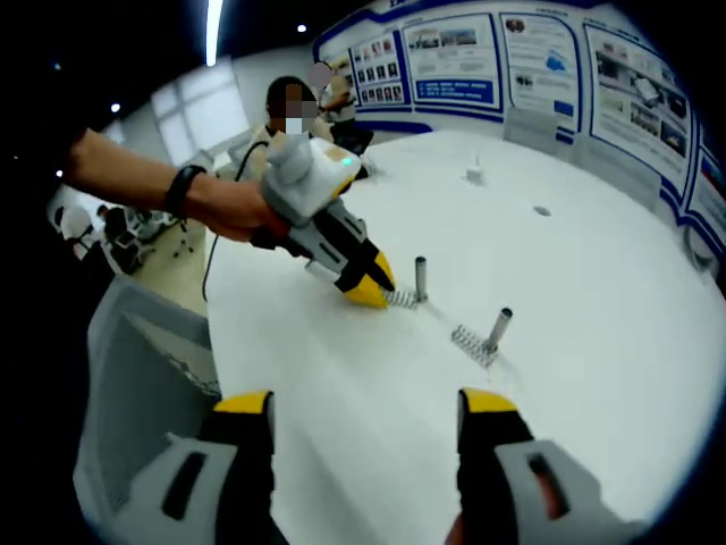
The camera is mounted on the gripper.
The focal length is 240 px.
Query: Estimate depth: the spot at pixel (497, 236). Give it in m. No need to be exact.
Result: About 0.33 meters from the camera.
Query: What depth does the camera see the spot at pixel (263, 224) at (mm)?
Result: Depth: 204 millimeters.
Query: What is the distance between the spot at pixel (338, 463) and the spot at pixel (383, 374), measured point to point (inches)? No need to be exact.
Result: ~4 inches
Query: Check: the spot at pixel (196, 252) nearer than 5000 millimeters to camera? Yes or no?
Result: Yes.
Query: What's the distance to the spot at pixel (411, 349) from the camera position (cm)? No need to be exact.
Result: About 23 centimeters.
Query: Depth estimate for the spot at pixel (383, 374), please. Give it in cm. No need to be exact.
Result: About 21 centimeters.
